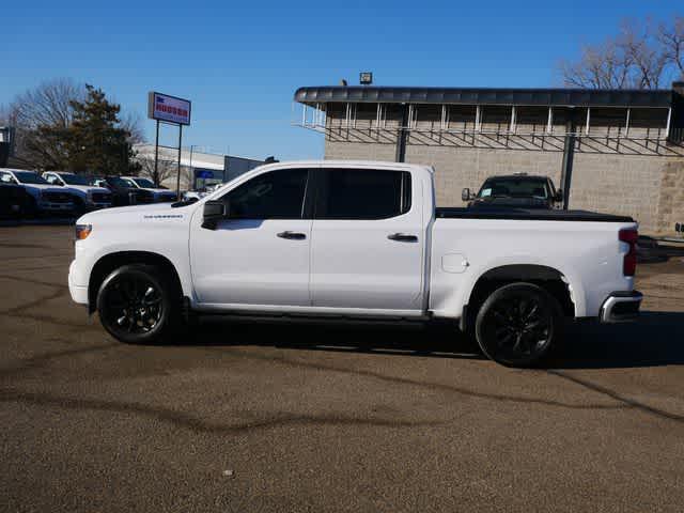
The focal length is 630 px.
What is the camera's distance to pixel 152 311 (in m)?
6.28

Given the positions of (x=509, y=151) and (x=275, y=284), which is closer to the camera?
(x=275, y=284)

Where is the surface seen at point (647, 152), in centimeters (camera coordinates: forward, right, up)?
(2603, 1262, 431)

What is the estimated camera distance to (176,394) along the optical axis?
15.7 ft

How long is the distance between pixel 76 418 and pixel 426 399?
2541 mm

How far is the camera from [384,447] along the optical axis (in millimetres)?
3945

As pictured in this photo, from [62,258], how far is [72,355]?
7.48m

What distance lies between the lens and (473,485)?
11.3ft

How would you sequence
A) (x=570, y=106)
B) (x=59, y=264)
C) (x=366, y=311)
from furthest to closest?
(x=570, y=106), (x=59, y=264), (x=366, y=311)

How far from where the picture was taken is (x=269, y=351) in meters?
6.21

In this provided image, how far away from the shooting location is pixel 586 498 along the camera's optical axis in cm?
336

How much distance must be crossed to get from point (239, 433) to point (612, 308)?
11.7ft

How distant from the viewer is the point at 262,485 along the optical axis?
11.1ft

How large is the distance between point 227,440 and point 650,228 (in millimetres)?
26137

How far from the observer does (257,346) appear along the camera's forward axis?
6.36 meters

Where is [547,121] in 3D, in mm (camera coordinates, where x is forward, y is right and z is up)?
(27266, 8914, 5858)

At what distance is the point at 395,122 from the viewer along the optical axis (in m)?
29.3

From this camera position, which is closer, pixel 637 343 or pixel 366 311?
pixel 366 311

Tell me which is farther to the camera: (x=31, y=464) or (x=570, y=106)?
(x=570, y=106)

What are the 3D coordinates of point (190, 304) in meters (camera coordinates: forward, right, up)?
(6.19, -1.49, -0.47)

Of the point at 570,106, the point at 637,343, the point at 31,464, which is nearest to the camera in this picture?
the point at 31,464

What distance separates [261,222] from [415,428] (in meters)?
2.63

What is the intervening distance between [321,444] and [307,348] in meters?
2.38
